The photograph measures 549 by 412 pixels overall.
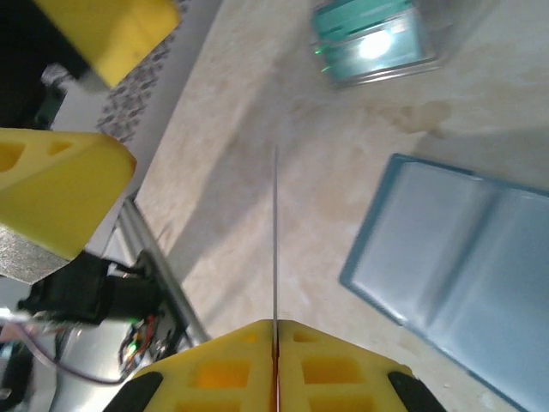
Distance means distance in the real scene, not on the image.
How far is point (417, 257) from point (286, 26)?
0.34 m

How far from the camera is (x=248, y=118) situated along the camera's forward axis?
427 mm

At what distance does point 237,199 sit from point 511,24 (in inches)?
11.29

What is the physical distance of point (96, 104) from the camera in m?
0.63

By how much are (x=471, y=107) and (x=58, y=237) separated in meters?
0.24

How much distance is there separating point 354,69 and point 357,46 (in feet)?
0.07

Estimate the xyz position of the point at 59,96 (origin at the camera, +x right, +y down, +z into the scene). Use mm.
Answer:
(-117, -61, 182)

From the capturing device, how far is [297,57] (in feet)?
1.26

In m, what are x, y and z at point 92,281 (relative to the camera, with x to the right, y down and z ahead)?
(-0.218, 0.086, 0.399)

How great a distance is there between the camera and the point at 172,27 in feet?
0.49

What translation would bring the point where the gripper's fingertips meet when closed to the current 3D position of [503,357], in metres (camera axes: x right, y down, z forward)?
(0.111, 0.037, 0.069)

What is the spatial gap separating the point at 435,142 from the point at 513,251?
3.51 inches

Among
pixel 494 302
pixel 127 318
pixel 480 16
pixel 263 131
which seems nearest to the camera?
pixel 494 302

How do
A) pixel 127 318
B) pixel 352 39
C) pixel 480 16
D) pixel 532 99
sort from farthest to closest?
pixel 127 318
pixel 352 39
pixel 480 16
pixel 532 99

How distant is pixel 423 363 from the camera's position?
19.6 centimetres

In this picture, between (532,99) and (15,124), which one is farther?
(532,99)

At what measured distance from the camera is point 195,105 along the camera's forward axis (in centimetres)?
57.5

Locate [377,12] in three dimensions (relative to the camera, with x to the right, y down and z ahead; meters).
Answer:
(0.075, -0.144, 0.244)

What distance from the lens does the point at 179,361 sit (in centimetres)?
6.8

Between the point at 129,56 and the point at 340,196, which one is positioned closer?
the point at 129,56

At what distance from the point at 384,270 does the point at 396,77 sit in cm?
15.5

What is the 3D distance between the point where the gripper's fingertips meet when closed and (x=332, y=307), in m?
0.17

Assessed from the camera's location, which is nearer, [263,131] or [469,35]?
[469,35]

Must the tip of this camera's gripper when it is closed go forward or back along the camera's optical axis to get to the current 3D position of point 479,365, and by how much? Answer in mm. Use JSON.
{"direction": "forward", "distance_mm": 76}

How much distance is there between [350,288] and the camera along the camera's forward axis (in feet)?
0.79

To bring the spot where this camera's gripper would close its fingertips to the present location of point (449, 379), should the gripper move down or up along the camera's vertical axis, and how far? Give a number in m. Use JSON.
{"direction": "down", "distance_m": 0.058}

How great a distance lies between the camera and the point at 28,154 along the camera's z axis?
0.09m
